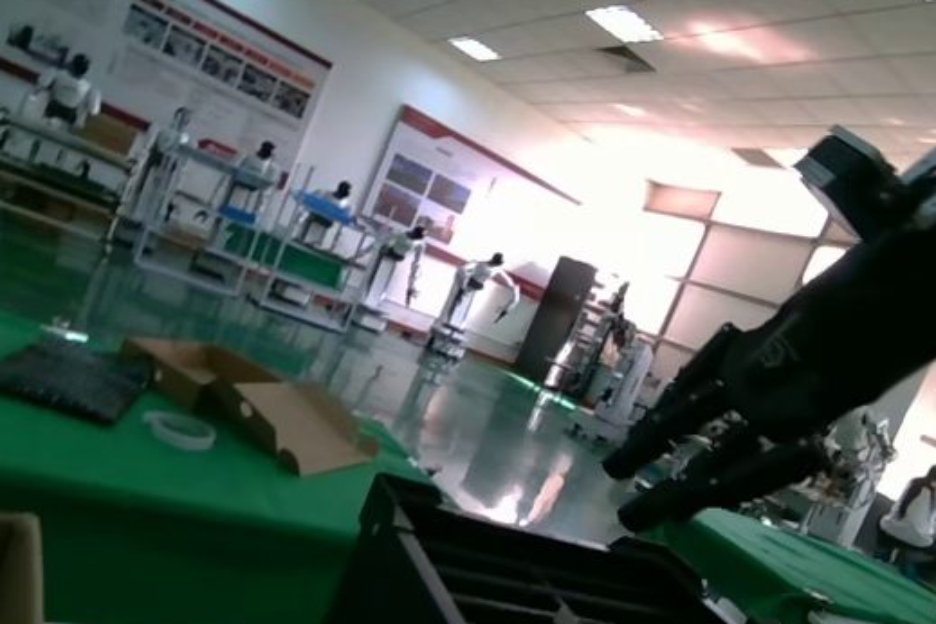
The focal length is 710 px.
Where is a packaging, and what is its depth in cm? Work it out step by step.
Pixel: (302, 424)
Edge pixels: (155, 339), (364, 461)
Span in pixels = √((364 − 155)² + (461 − 339)²) = 242 px
Actual span ≈ 42.6 cm
Depth = focal length × actual span / span in pixels = 710 × 42.6 / 242 = 125.0 cm
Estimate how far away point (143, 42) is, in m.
6.590
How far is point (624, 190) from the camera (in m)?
8.773
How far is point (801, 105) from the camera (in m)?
6.149
